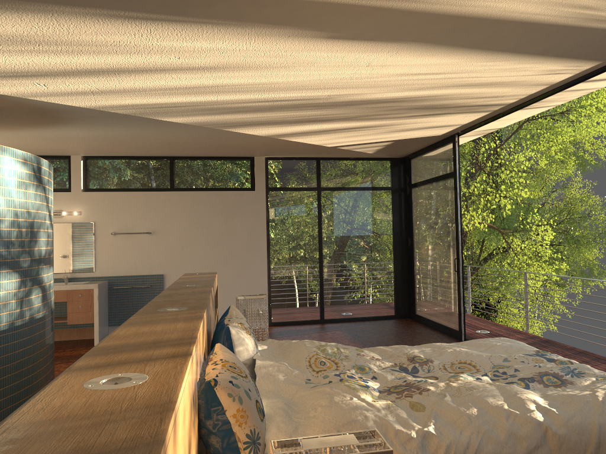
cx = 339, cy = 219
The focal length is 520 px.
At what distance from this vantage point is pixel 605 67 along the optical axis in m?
3.82

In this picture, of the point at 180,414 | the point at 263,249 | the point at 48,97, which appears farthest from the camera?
the point at 263,249

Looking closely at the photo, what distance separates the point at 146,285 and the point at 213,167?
1.89 meters

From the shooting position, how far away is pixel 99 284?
662cm

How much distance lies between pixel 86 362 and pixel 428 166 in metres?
6.17

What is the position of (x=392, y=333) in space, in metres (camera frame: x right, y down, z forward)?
(0.69, 1.50, 6.89)

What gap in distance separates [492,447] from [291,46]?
5.72ft

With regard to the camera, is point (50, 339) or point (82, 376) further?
point (50, 339)

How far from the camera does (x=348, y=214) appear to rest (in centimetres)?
793

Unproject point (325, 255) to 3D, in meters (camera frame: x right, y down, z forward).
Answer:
(-0.22, 0.55, 7.83)

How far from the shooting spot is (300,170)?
7800 millimetres

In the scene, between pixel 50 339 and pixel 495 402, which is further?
pixel 50 339

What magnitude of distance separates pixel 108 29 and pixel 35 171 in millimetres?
1163

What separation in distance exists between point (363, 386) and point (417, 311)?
5.58 metres

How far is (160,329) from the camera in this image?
6.26 ft

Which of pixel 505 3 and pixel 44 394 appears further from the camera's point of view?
pixel 505 3

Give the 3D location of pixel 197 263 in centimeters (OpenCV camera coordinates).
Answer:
(-200, 62, 734)

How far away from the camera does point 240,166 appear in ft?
24.9

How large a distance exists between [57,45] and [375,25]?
1173mm

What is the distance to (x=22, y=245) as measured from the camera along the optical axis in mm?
2397

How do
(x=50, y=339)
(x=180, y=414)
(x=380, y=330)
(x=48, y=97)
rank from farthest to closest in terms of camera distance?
1. (x=380, y=330)
2. (x=50, y=339)
3. (x=48, y=97)
4. (x=180, y=414)

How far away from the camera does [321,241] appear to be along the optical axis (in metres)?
7.82

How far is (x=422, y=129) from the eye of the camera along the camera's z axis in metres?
5.44
